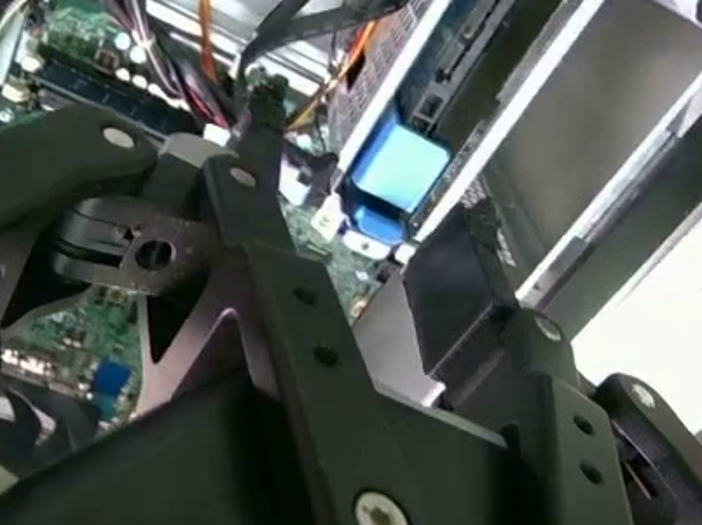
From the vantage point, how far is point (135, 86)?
0.348 meters

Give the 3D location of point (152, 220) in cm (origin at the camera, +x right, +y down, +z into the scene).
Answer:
(-2.8, -0.6, 9.7)

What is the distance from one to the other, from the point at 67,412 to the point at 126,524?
0.385 meters

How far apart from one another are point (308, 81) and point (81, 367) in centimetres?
24.3

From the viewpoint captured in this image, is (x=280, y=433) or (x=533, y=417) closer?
(x=280, y=433)

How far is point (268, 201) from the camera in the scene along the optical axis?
0.108m

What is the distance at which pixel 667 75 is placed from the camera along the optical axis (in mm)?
256

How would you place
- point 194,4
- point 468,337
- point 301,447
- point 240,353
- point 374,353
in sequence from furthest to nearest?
point 374,353, point 194,4, point 468,337, point 240,353, point 301,447

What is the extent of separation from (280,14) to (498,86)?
0.115 m

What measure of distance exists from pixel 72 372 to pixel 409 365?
0.754 feet

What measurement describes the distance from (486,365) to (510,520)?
0.040 m

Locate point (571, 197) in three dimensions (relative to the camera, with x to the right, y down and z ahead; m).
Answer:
(0.090, -0.027, 0.288)

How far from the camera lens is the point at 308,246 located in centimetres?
41.3

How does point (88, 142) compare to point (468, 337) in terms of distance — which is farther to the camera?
point (468, 337)

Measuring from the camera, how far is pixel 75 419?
409 millimetres

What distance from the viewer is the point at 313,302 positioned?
8.7cm

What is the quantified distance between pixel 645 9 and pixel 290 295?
26.4 cm

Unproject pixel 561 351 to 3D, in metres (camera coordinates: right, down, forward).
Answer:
(0.036, 0.015, 0.121)

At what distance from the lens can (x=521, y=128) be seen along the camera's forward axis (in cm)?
35.6

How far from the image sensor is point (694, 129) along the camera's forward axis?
0.709 feet

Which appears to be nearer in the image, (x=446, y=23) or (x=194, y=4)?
(x=446, y=23)

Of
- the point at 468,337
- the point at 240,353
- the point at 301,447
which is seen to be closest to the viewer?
the point at 301,447

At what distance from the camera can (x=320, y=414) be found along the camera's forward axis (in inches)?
2.82
